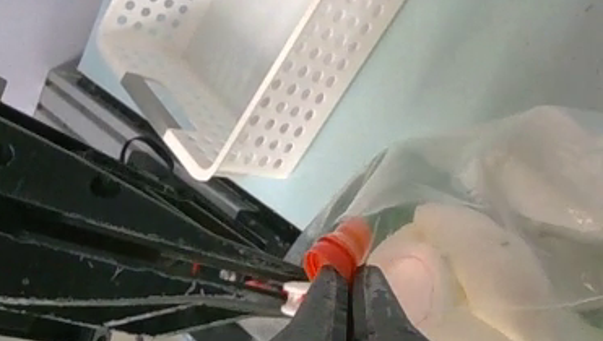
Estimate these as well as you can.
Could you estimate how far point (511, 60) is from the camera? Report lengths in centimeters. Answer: 43.7 cm.
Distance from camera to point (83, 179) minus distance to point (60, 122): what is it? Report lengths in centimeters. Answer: -57.0 cm.
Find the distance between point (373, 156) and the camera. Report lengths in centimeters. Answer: 49.6 cm.
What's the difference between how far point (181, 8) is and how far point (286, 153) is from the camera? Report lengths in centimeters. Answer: 10.9 cm.
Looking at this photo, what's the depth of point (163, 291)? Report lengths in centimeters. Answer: 22.7 cm.
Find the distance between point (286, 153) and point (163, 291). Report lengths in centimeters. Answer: 30.3 cm.
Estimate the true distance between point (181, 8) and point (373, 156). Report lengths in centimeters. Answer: 24.6 cm.
